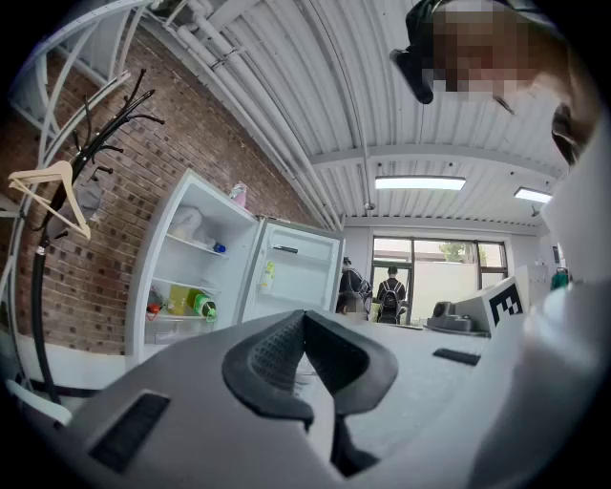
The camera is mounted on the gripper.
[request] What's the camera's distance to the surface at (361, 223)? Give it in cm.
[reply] The depth is 325.5 cm.
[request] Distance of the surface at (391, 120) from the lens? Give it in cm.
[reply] Approximately 117.7 cm.
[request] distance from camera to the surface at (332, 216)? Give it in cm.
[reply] 279.6 cm or so.
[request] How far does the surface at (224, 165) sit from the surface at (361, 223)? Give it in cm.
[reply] About 296.9 cm, straight-line.
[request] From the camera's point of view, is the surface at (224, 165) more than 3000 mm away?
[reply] No.
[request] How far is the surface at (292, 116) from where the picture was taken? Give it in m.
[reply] Its depth is about 1.384 m.
